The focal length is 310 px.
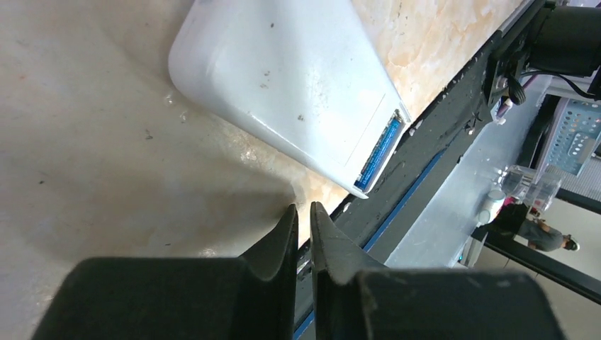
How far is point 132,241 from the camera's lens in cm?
9.5

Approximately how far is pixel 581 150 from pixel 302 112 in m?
0.851

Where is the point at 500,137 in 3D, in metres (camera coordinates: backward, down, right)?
(-0.457, -0.050, 0.294)

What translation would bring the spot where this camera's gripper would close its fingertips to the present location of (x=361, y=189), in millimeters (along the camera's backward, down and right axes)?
(-19, -9, 31)

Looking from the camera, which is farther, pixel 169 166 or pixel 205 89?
pixel 169 166

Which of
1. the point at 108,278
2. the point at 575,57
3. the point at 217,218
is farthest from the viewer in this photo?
the point at 575,57

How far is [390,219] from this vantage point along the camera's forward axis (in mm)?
248

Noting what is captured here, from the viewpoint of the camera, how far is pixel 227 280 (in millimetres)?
43

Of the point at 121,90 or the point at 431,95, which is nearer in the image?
the point at 121,90

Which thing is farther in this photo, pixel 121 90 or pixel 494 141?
pixel 494 141

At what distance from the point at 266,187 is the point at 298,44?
0.063 m

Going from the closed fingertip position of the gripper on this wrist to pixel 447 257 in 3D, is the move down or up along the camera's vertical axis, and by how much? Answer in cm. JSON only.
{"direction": "down", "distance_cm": 14.0}

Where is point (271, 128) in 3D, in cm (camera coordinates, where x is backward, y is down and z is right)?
(-9.3, -1.3, -1.0)

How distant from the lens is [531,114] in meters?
0.603

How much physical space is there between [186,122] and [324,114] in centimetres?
4.6

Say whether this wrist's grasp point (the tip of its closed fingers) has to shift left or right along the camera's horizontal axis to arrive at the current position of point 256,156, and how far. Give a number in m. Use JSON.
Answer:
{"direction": "left", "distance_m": 0.019}

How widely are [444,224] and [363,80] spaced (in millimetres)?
360

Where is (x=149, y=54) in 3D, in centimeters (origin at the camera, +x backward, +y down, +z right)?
(-7.7, -2.9, -3.9)

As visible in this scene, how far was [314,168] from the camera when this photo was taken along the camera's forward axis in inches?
4.82

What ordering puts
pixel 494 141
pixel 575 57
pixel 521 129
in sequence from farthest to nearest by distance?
pixel 521 129 → pixel 494 141 → pixel 575 57

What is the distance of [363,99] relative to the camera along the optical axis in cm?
12.3

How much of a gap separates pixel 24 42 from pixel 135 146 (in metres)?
0.032

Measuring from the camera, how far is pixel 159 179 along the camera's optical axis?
0.306 ft

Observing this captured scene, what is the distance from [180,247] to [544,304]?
106 mm

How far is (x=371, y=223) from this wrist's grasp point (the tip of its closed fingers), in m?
0.098

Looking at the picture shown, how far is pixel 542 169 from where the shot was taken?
737 mm

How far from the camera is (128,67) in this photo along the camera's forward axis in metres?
0.075
